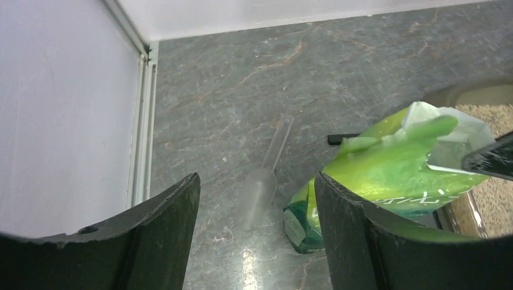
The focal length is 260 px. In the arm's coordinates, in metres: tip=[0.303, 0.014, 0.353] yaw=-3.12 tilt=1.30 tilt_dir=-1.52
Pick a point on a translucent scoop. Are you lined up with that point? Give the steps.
Translucent scoop: pixel (259, 187)
Where the gripper would land, going straight down: (275, 233)
Error right in the picture ≈ -0.029 m
Error up in the picture ≈ 0.084 m
Picture right, in the arm's axes = (cos(yaw), sin(yaw)) = (cos(-3.12), sin(-3.12)) = (-1.000, -0.022)
Picture up, in the arm's axes = (-sin(yaw), cos(yaw)) = (0.022, -1.000)
Move = error right · picture right + error up · picture up = -0.029 · (-1.000, -0.022) + 0.084 · (0.022, -1.000) = (0.031, -0.083) m
New position = tip + move = (0.303, 0.014) + (0.031, -0.083) = (0.334, -0.069) m
Distance to move = √(0.031² + (-0.083)²) = 0.089 m
Lined up (within 0.02 m)? 0.089 ≥ 0.02, so no
